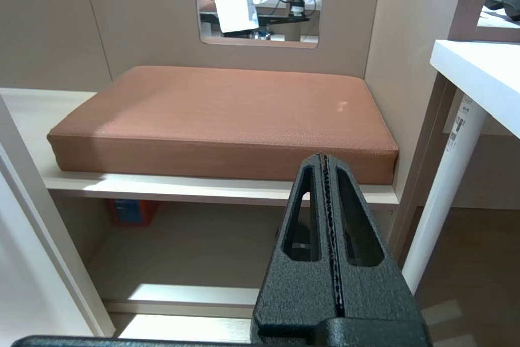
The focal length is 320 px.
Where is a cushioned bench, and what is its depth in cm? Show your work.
Location: (229, 118)
Opposite edges: (66, 116), (389, 131)
Span in pixels = √((389 - 66)² + (131 - 116)²) = 323 px
True span ≈ 64.4 cm
Distance from the camera = focal length · true span / span in pixels = 320 · 64.4 / 323 = 63.8 cm
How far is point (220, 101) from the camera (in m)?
0.729
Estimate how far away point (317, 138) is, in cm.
61.7
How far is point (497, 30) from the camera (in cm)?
43.7
